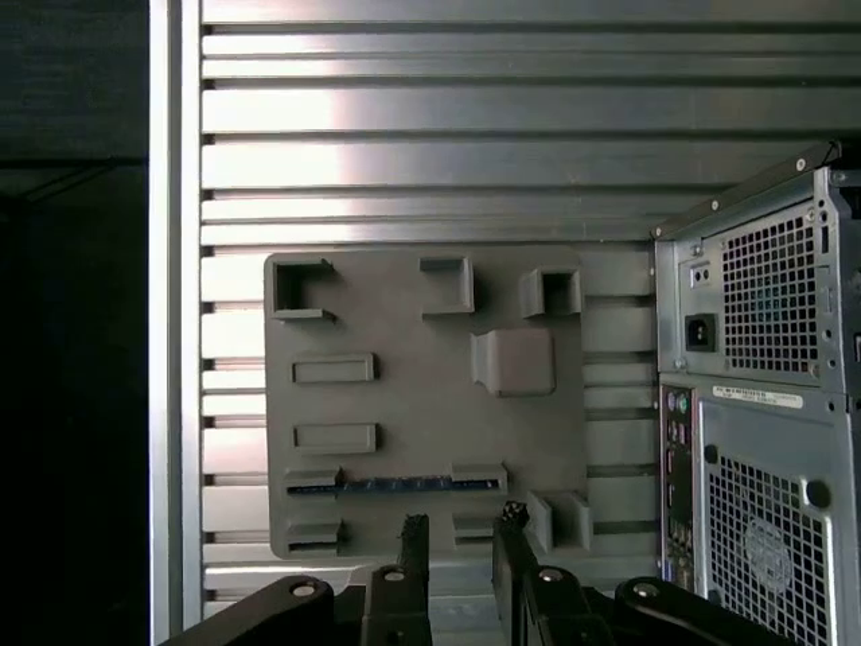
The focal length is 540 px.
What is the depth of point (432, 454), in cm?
36.4
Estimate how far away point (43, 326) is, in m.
1.206
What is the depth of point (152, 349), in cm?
37.0
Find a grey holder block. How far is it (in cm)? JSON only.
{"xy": [513, 360], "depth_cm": 22.8}
